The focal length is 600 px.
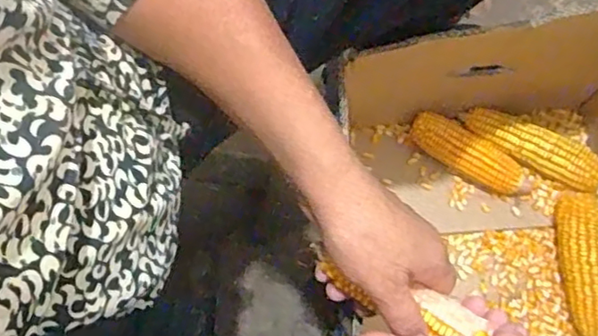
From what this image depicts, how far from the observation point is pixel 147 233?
338 mm

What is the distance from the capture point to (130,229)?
1.043ft

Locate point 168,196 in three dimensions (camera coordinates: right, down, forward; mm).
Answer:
(-77, 17, 356)

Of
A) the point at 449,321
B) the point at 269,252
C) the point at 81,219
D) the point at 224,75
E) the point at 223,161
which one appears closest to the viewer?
the point at 81,219

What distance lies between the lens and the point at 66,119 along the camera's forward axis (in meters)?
0.27

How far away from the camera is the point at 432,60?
30.29 inches

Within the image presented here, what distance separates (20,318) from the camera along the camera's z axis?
0.24m

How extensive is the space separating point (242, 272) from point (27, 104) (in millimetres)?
497

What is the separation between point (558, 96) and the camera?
71.1 centimetres

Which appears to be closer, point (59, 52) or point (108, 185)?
point (59, 52)

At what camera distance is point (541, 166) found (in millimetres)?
681

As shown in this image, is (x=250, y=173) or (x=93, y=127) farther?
(x=250, y=173)

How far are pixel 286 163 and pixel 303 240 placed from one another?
401 millimetres

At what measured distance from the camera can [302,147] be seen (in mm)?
328

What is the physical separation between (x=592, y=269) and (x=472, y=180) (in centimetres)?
15.6

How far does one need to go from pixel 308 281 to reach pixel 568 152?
329 millimetres

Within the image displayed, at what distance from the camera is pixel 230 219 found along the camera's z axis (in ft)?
2.39

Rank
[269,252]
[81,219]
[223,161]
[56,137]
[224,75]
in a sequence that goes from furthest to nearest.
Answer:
[269,252] > [223,161] > [224,75] > [81,219] > [56,137]

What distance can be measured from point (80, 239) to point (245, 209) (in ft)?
1.43

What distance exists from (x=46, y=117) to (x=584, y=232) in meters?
0.56

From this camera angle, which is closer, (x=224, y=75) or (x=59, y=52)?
(x=59, y=52)

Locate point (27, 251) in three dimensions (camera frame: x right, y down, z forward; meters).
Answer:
(-0.113, 0.035, 0.251)

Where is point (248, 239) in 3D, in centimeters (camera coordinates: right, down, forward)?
(-6.1, 8.6, 72.9)
